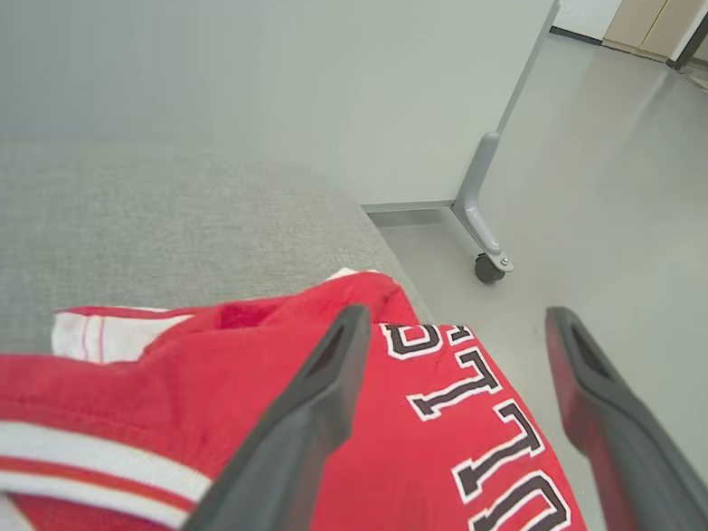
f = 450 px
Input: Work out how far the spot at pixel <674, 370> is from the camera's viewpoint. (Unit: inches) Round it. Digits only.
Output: 36
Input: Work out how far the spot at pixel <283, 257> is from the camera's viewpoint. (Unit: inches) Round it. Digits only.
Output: 12
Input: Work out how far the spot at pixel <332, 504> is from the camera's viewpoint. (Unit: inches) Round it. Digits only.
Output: 6
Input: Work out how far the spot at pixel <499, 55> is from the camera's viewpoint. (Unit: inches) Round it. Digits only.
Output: 27
